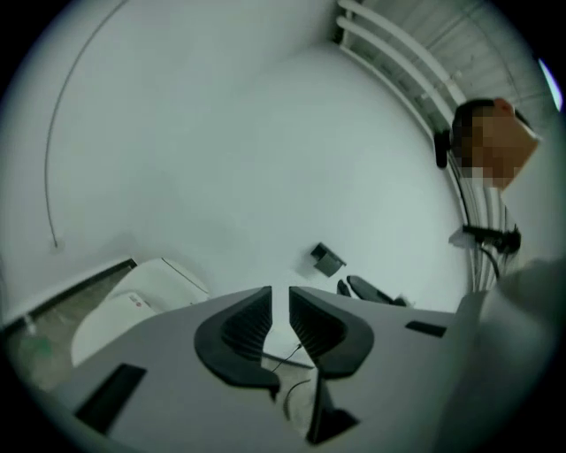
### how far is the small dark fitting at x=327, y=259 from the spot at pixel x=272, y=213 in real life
399 millimetres

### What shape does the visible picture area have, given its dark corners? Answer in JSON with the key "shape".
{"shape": "round"}

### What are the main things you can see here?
Gripper fingers, pale wall, white chair-like object, pipes, a person, dark cables

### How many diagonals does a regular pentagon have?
A regular pentagon has five diagonals.

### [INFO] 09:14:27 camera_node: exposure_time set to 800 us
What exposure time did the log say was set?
The log says the exposure time was set to 800 us.

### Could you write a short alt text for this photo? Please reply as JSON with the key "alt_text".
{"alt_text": "Fisheye view past a gripper's two dark fingers toward a pale wall, with a white chair-like object at lower left and a person with a pixelated face at upper right"}

